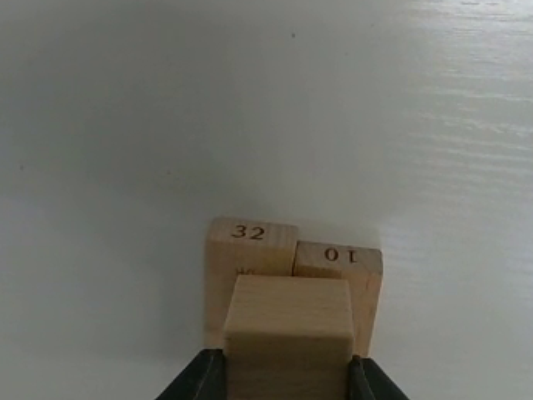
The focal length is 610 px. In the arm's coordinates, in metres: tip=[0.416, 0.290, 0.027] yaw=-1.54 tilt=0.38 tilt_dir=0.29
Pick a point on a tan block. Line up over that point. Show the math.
Tan block: at (357, 266)
Going straight down, the gripper lands at: (284, 365)
Error right in the picture ≈ 0.017 m
Error up in the picture ≈ 0.012 m
Picture right, in the arm's axes = (cos(yaw), sin(yaw)) = (cos(-1.54), sin(-1.54)) = (0.031, -1.000)
Picture up, in the arm's axes = (-sin(yaw), cos(yaw)) = (1.000, 0.031)
Move = error right * picture right + error up * picture up = 0.017 * (0.031, -1.000) + 0.012 * (1.000, 0.031) = (0.013, -0.017) m
Target = tip + move = (0.416, 0.290) + (0.013, -0.017) = (0.429, 0.273) m
Distance to move = sqrt(0.013^2 + (-0.017)^2) = 0.021 m
Lined up before moving (within 0.02 m)? 0.021 >= 0.02, so no
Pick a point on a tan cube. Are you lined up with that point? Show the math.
Tan cube: at (289, 325)
Going straight down, the gripper lands at: (284, 365)
Error right in the picture ≈ 0.002 m
Error up in the picture ≈ 0.014 m
Picture right, in the arm's axes = (cos(yaw), sin(yaw)) = (cos(-1.54), sin(-1.54)) = (0.031, -1.000)
Picture up, in the arm's axes = (-sin(yaw), cos(yaw)) = (1.000, 0.031)
Move = error right * picture right + error up * picture up = 0.002 * (0.031, -1.000) + 0.014 * (1.000, 0.031) = (0.014, -0.002) m
Target = tip + move = (0.416, 0.290) + (0.014, -0.002) = (0.430, 0.288) m
Distance to move = sqrt(0.014^2 + (-0.002)^2) = 0.014 m
Lined up (within 0.02 m)? 0.014 < 0.02, so yes
